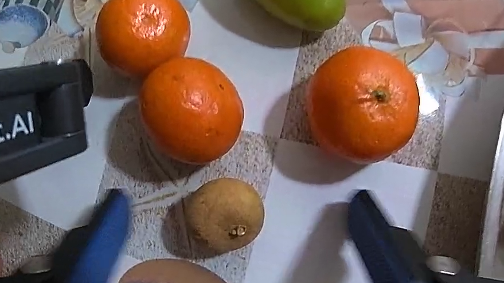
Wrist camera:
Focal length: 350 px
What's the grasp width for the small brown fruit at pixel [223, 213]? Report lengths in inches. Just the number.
1.0
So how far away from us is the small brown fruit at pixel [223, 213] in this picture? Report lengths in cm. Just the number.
10.6
